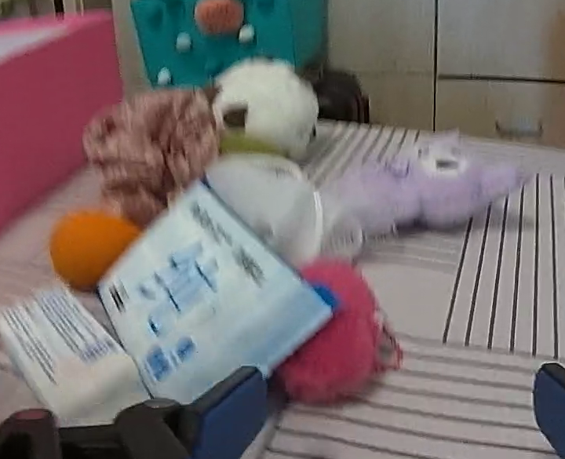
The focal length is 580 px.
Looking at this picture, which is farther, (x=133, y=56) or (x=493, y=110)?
(x=133, y=56)

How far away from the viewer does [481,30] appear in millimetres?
1057

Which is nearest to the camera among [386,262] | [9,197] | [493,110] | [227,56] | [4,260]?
[386,262]

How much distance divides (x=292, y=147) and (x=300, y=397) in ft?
0.73

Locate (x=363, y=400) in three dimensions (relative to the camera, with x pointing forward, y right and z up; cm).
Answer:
(22.5, 3.1, -6.8)

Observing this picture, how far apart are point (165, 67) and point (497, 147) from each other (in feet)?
2.51

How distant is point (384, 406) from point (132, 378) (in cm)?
10.1

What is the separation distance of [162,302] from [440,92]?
101.4 centimetres

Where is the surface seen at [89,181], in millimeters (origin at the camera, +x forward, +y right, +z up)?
(437, -151, 37)

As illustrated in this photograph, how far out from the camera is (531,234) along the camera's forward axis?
1.053ft

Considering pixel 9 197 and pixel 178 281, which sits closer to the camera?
pixel 178 281

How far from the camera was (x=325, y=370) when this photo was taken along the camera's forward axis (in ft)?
0.69

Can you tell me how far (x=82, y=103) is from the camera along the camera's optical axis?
45.1cm

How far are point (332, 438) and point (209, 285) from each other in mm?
79

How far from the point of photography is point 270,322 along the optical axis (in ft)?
0.69

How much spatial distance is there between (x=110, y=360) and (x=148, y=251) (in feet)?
0.23

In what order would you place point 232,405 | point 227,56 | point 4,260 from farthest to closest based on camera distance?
point 227,56 > point 4,260 > point 232,405

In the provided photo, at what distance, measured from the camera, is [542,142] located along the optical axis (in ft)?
3.73

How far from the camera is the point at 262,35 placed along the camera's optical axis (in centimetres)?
97.8

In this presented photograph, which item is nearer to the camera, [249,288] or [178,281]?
[249,288]

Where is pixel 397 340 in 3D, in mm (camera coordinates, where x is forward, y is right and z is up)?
(255, 51, -50)

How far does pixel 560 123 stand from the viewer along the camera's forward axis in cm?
110.6

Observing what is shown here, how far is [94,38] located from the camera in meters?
0.45
